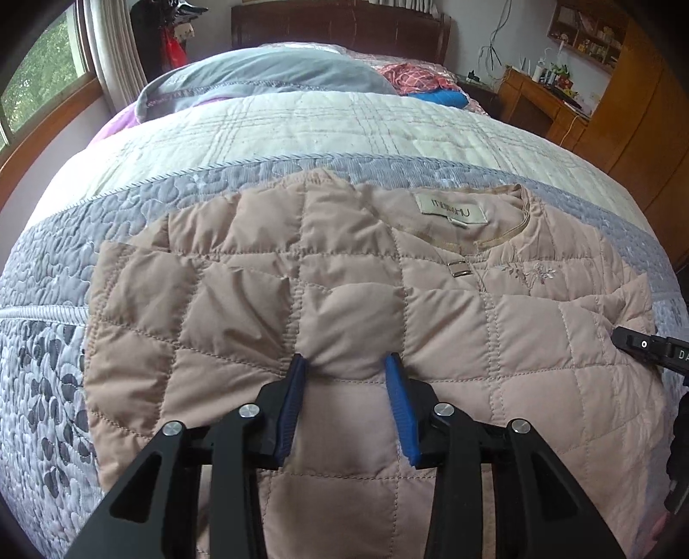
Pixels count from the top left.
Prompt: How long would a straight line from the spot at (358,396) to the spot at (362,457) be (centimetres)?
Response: 2.8

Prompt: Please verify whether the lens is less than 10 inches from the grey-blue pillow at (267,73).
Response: no

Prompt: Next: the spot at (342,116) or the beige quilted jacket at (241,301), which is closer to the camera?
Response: beige quilted jacket at (241,301)

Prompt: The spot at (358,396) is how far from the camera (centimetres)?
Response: 11.1

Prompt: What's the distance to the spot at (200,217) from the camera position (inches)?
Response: 5.9

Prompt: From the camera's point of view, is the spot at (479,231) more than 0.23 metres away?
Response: no

